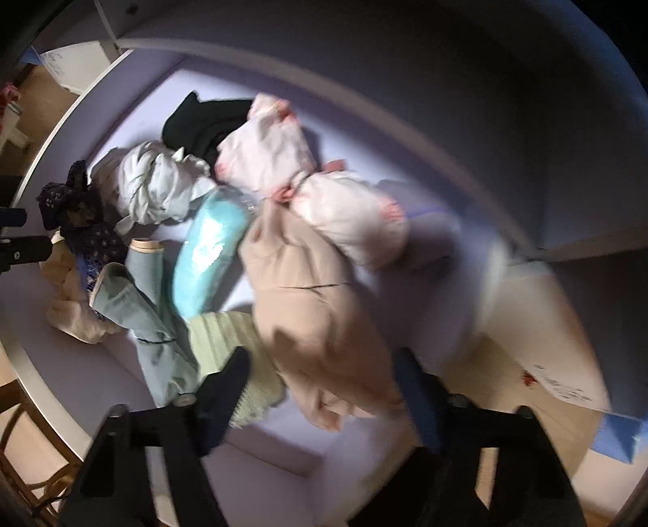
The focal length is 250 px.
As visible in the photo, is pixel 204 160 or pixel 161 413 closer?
pixel 161 413

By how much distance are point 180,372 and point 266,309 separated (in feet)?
0.34

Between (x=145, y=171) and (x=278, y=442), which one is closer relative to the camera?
(x=145, y=171)

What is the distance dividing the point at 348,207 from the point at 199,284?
134mm

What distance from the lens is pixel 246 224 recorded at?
0.599 ft

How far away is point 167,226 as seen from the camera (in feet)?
0.70

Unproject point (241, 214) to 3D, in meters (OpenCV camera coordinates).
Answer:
(-0.063, -0.053, 0.182)

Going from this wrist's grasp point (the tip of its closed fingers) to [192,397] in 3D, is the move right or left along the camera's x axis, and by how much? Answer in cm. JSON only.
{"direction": "left", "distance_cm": 4.8}

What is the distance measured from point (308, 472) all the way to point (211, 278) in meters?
0.25

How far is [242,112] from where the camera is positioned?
192 mm

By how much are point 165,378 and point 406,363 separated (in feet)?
0.63

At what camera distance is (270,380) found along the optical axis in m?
0.17

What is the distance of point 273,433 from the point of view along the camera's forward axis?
0.780ft

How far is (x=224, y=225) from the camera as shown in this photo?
0.583ft

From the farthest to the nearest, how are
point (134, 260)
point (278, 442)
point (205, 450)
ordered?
1. point (278, 442)
2. point (134, 260)
3. point (205, 450)

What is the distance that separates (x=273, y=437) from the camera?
0.24m

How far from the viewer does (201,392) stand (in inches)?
3.02

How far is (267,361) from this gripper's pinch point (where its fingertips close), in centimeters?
6.4

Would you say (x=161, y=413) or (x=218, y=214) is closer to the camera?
(x=161, y=413)

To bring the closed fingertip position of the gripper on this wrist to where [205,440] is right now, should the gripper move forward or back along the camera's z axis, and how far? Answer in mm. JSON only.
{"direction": "back", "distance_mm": 66}

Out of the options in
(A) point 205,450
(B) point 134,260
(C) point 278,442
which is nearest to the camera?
(A) point 205,450

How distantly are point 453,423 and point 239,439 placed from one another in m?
0.25

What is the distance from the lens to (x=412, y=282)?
0.23m

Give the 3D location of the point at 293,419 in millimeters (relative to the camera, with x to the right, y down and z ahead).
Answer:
(-32, 148, 239)

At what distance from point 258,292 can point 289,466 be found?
0.22 m

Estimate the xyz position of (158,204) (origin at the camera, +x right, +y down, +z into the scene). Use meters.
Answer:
(-0.144, -0.068, 0.175)

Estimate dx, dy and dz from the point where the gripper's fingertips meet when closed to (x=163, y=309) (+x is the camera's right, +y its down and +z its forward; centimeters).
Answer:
(-14.5, -1.2, 6.1)
